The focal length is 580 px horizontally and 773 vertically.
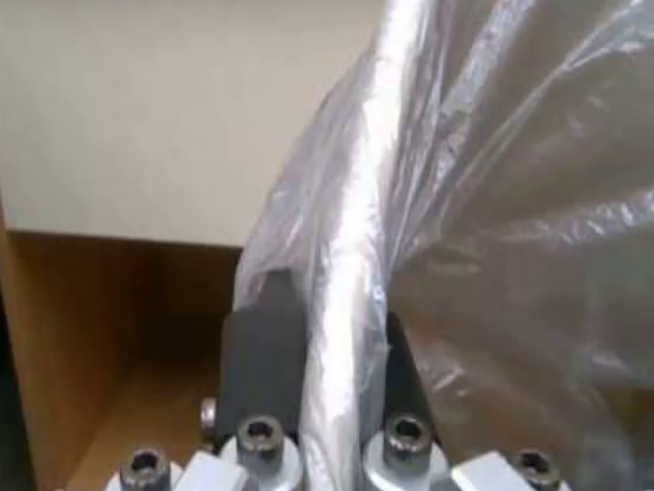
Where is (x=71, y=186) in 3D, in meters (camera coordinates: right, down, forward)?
(-0.180, -0.032, 0.388)

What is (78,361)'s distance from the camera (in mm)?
525

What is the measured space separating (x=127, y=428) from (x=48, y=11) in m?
0.35

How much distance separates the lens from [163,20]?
0.34 metres

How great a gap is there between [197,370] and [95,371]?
13.0 centimetres

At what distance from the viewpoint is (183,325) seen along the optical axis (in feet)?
2.39

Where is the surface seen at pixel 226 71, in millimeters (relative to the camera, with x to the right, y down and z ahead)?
(-62, -80, 350)

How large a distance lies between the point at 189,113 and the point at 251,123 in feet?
0.13

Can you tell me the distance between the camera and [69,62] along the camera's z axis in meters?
0.36

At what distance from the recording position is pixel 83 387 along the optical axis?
54.0cm

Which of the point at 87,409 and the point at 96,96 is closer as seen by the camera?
the point at 96,96

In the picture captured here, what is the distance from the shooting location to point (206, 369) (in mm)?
667

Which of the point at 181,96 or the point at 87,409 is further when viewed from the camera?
the point at 87,409

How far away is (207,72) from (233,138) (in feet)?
0.11

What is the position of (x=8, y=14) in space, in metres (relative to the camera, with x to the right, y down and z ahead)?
(-0.206, -0.113, 0.353)

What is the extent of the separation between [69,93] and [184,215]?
0.10 meters

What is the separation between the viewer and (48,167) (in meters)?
0.39

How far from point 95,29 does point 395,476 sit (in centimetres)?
32.5

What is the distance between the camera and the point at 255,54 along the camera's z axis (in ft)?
1.13

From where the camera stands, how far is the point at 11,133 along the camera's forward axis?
0.38 metres
